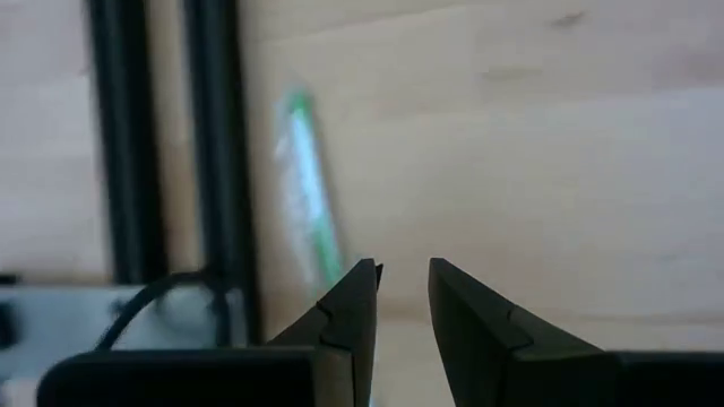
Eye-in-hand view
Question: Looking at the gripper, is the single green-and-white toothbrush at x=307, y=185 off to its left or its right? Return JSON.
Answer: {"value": "left"}

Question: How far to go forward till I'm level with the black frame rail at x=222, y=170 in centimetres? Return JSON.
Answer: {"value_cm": 7}

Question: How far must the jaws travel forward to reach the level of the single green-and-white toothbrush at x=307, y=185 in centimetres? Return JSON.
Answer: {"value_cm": 7}

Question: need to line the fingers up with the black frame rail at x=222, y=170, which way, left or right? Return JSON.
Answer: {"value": "left"}

